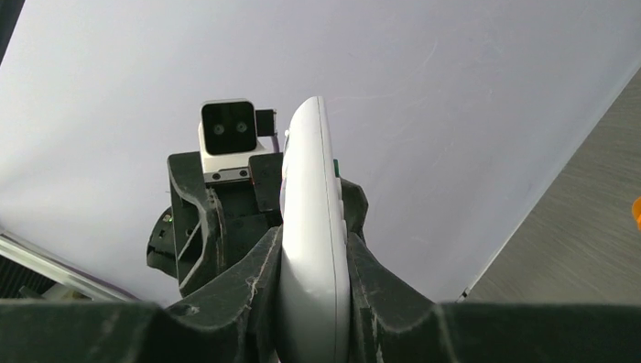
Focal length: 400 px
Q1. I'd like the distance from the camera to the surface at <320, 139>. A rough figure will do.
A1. It's about 16 cm away.

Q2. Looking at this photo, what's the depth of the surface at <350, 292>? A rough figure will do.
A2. Maybe 10 cm.

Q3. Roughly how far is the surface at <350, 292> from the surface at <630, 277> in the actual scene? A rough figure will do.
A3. Best guess: 54 cm.

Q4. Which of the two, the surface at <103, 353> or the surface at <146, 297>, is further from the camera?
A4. The surface at <146, 297> is the more distant one.

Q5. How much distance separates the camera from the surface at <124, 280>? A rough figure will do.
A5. Somewhere near 81 cm.

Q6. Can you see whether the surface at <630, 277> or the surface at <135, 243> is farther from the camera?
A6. I'd go with the surface at <135, 243>.

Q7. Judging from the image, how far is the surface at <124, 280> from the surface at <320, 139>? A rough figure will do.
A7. Roughly 80 cm in a straight line.

